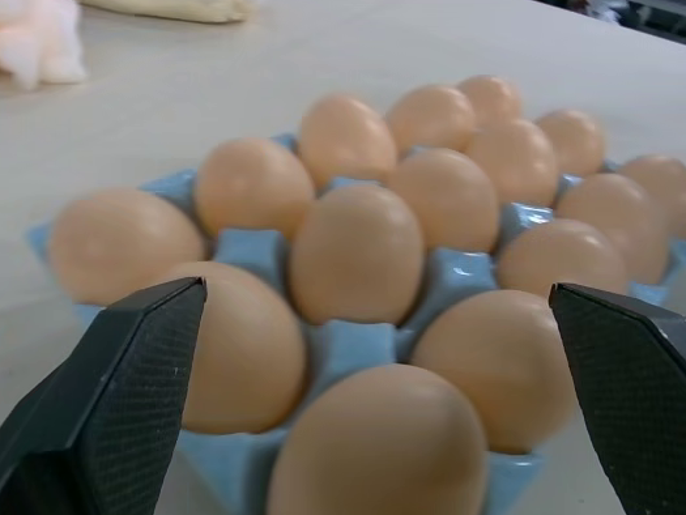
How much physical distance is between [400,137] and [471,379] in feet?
0.443

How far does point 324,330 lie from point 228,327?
0.030 metres

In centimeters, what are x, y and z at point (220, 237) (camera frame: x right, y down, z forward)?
(-3.7, -0.6, 15.6)

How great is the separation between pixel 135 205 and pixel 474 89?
18.4 cm

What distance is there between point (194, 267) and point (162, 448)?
0.054 metres

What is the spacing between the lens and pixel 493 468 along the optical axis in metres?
0.103

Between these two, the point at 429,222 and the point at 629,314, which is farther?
the point at 429,222

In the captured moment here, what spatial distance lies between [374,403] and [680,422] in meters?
0.048

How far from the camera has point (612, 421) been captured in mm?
81

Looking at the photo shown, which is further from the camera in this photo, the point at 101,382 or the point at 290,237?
the point at 290,237

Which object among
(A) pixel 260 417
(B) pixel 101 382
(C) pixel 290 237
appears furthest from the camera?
(C) pixel 290 237

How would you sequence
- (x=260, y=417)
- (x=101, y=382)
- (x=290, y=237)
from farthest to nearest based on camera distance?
(x=290, y=237) → (x=260, y=417) → (x=101, y=382)

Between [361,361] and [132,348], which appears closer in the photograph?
[132,348]

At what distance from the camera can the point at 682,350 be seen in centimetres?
6.7

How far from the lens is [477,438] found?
9.6 cm

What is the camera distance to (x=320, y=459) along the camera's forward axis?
0.294 ft

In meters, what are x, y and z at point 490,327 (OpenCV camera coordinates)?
(0.033, 0.016, 0.116)

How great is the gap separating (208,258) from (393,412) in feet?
0.276

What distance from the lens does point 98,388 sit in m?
0.062

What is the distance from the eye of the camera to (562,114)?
0.770ft

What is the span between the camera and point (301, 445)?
0.307 feet

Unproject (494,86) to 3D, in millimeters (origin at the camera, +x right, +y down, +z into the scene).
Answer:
(75, -85, 255)

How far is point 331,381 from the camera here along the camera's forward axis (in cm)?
11.8
